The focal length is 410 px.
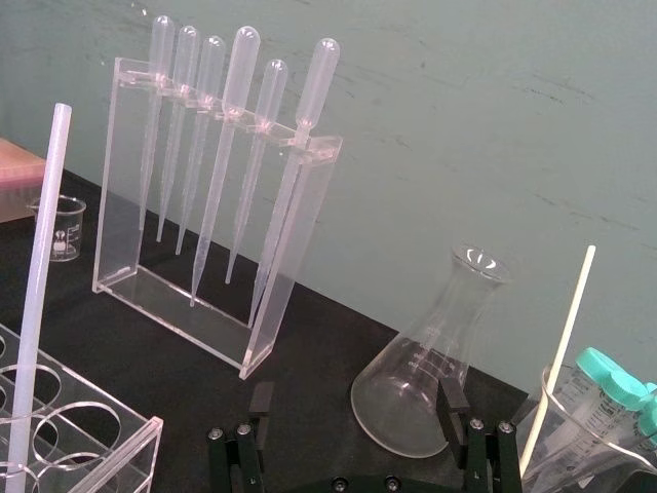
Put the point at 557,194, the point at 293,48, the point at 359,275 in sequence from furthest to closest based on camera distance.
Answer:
1. the point at 359,275
2. the point at 293,48
3. the point at 557,194

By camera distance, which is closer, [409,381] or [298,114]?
[298,114]

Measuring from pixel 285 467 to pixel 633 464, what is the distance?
0.671ft

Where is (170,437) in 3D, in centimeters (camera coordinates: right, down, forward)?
(-10.0, 11.4, 24.8)

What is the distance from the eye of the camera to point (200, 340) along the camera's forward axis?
1.059 ft

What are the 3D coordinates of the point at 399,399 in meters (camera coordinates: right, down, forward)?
(0.047, 0.102, 0.282)

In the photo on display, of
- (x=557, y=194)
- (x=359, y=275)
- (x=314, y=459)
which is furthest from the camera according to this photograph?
(x=359, y=275)

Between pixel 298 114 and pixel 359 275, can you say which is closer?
pixel 298 114

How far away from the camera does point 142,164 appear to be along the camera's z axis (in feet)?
1.012

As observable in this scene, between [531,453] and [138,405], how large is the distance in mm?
259

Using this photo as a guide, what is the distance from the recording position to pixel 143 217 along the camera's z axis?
0.336m

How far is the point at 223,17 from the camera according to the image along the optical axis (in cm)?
65.3

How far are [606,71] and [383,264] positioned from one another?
406 millimetres

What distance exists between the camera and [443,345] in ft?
0.878

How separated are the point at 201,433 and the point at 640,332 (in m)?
0.633

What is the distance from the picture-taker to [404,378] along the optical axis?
0.917 feet

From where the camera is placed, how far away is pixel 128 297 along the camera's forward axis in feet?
1.108

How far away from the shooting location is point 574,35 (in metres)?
0.509

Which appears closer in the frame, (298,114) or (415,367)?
(298,114)

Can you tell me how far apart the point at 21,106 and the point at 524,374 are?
1126 mm

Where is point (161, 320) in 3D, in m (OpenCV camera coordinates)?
(-0.139, 0.055, 0.327)

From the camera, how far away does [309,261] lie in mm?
739

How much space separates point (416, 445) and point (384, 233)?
0.427 meters
